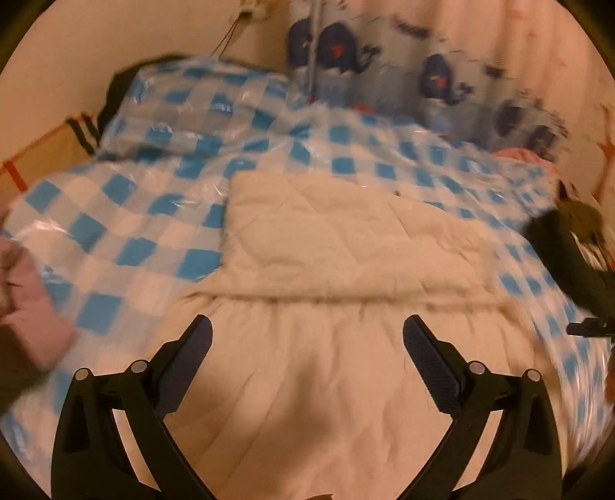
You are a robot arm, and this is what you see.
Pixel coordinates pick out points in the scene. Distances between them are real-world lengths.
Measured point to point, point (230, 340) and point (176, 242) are 18.7 centimetres apart.
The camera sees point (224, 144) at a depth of 45.7 centimetres.
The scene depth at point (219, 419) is 15.8 centimetres.
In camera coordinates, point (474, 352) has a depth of 23.6 centimetres.
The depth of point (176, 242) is 31.6 centimetres.
